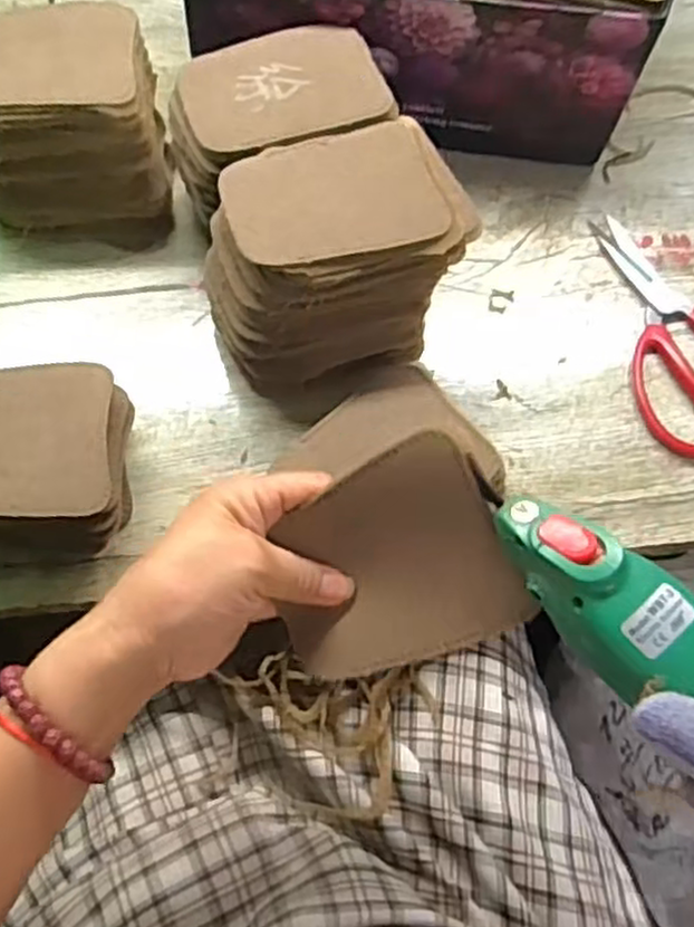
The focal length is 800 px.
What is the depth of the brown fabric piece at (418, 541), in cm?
34.9
